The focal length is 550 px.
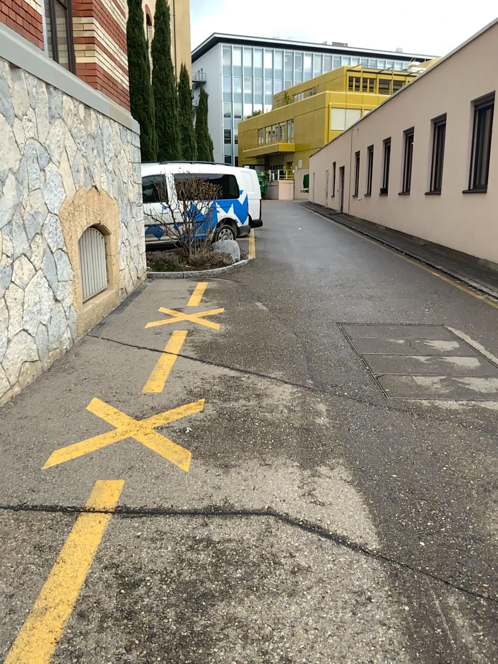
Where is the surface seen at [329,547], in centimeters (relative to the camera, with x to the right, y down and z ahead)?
(35, 97, 240)

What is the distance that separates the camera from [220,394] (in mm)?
4094

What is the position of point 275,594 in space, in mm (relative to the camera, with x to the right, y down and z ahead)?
(104, 1035, 2125)

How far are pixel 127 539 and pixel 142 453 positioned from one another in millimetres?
773

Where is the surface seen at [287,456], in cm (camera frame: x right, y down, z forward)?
(23, 76, 319)

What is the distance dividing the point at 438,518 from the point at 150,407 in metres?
2.04

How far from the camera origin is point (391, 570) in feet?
7.45

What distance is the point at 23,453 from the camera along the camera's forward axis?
3178 millimetres

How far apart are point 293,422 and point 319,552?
132cm

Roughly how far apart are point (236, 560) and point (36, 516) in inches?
38.9

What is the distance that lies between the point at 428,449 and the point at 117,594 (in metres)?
2.02

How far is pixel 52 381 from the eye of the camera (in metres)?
4.32

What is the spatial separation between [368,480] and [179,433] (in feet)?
3.88

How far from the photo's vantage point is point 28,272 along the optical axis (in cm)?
415

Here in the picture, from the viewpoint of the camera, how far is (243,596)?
2107 millimetres

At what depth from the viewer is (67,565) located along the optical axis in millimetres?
2262

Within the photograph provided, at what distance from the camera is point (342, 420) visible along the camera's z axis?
3711 millimetres

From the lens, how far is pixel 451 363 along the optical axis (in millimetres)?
4941
